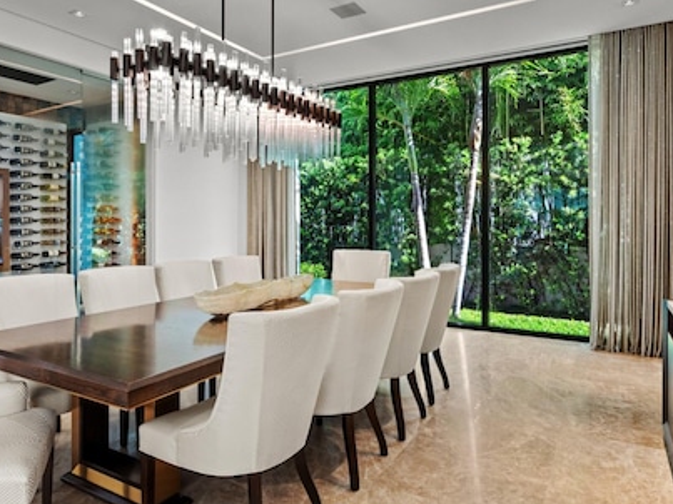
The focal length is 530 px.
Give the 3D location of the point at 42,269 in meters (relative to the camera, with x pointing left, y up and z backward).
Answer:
(2.71, -0.16, -4.70)

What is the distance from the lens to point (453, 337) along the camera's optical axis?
5.45 metres

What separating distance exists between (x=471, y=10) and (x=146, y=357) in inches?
146

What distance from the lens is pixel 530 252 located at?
5532 mm

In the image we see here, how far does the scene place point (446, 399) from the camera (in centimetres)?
366

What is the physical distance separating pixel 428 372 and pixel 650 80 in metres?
3.28

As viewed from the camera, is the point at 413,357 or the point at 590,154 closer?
the point at 413,357

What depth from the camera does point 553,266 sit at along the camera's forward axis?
215 inches

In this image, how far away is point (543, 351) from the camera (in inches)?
196

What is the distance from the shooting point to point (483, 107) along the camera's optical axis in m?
5.61

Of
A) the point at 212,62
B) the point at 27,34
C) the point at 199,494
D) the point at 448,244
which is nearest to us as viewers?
the point at 199,494

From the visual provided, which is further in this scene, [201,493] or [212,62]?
[212,62]

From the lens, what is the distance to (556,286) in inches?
215

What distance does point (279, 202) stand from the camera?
6.64 metres

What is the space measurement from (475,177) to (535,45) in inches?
55.1

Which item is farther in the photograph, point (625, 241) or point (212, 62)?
point (625, 241)

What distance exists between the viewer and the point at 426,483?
2520mm

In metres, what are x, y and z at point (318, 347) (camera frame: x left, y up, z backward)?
(0.07, -0.33, -1.87)

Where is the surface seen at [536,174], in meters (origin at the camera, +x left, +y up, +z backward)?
(-2.01, 0.80, -5.45)

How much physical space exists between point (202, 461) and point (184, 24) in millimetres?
3733

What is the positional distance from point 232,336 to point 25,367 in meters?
0.82

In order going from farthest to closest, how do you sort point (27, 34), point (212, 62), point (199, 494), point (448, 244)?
point (448, 244)
point (27, 34)
point (212, 62)
point (199, 494)

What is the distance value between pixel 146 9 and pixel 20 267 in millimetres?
2510
